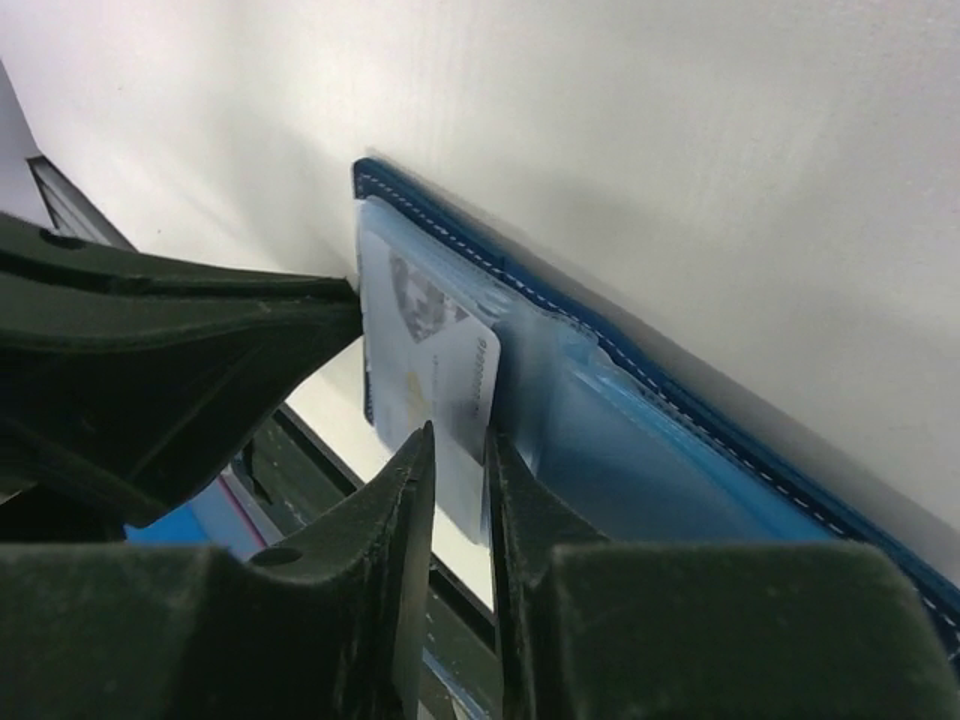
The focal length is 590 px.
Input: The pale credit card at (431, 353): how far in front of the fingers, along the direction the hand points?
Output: 0.7 in.
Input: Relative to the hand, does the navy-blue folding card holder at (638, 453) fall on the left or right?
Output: Right.
